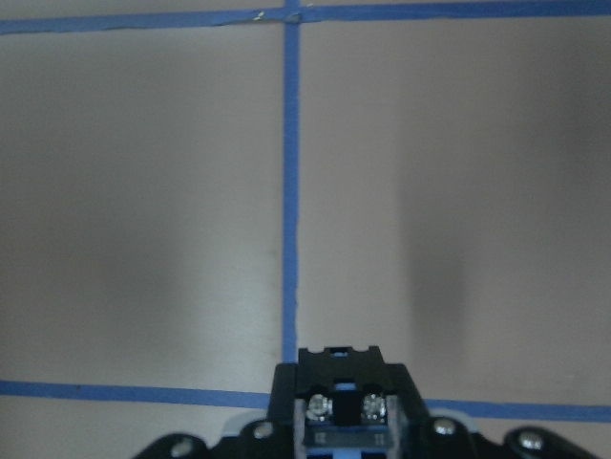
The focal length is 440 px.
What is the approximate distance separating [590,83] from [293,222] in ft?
0.631

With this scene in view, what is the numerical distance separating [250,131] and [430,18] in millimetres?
127

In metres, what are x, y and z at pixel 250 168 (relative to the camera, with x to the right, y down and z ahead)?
(-0.035, -0.039, 0.277)

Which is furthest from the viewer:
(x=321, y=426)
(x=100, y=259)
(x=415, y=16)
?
(x=100, y=259)

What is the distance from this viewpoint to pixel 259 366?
0.279 metres

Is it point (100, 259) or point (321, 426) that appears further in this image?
point (100, 259)

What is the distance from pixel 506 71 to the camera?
262 millimetres

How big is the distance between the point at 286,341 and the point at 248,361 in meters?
0.028

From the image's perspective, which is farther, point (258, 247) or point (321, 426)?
point (258, 247)

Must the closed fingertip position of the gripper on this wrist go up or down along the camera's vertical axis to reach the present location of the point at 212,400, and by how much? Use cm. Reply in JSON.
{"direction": "down", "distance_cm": 5.0}

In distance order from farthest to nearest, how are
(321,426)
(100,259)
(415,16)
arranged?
(100,259) → (415,16) → (321,426)

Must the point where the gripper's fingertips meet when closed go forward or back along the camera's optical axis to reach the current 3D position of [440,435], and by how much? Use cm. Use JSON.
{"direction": "back", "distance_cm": 5.2}

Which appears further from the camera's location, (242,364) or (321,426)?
(242,364)

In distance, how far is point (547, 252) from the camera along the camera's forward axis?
262 millimetres

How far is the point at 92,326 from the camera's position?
0.290m

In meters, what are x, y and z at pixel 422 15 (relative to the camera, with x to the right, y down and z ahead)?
(0.069, -0.129, 0.265)

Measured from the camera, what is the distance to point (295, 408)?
5.15 inches

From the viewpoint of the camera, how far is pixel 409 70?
0.267 metres

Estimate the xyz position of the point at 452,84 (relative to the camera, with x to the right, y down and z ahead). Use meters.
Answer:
(0.087, -0.087, 0.265)

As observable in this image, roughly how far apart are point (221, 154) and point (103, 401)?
179 millimetres

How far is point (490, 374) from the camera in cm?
26.5

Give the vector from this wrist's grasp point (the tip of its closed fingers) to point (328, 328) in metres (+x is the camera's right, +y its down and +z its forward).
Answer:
(0.002, 0.002, 0.114)

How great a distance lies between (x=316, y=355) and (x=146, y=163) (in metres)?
0.188

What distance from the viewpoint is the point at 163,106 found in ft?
0.925

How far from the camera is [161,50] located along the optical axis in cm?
28.1

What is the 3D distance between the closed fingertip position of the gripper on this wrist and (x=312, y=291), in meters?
0.116

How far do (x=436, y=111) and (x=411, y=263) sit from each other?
9.2 centimetres
